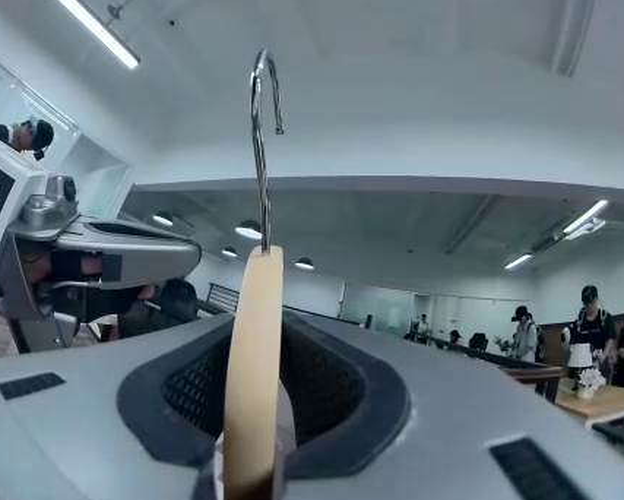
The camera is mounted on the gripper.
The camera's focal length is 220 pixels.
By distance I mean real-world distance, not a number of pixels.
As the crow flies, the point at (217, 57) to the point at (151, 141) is 1.7 m.
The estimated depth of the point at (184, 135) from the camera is 2.5 m.
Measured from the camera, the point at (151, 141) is 2.6 m away.
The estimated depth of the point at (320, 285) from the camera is 6.9 m.
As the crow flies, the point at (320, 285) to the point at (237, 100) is 5.6 m.
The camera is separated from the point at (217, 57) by 1.9 m.
